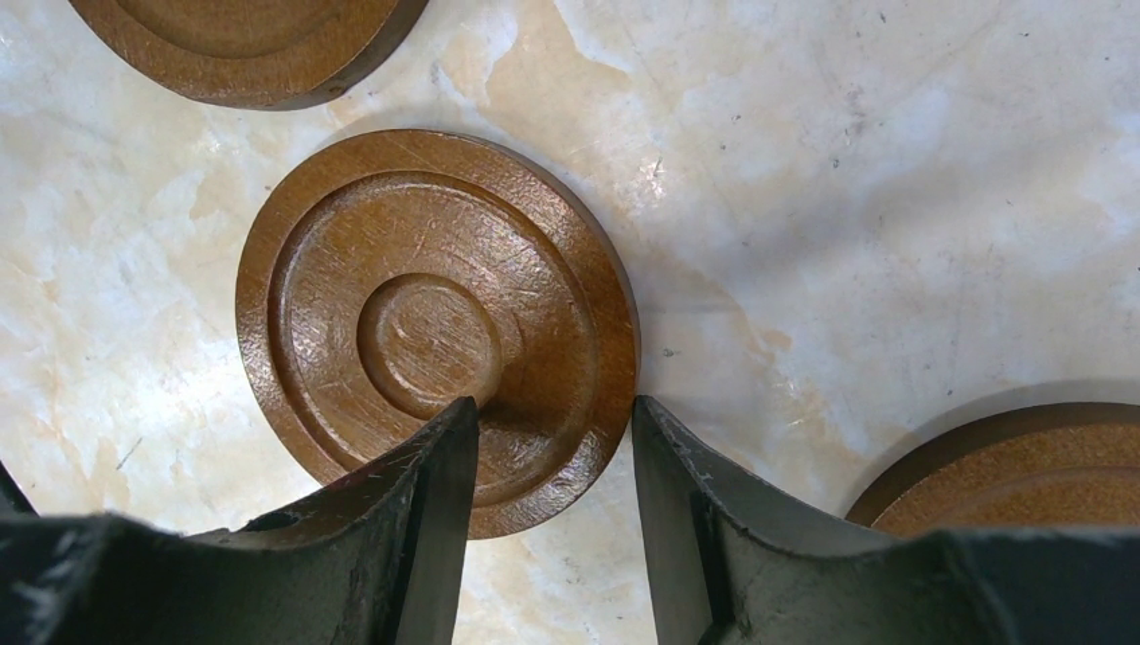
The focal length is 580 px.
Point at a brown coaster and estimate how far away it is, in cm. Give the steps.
Pixel: (433, 288)
Edges: (244, 252), (632, 396)
Span in pixels = √((632 - 244)² + (396 - 252)²) = 414 px
Real span ≈ 10.6 cm
Distance = focal length × real span / span in pixels = 580 × 10.6 / 414 = 14.9 cm
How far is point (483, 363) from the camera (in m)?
0.150
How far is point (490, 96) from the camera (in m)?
0.136
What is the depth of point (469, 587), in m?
0.181
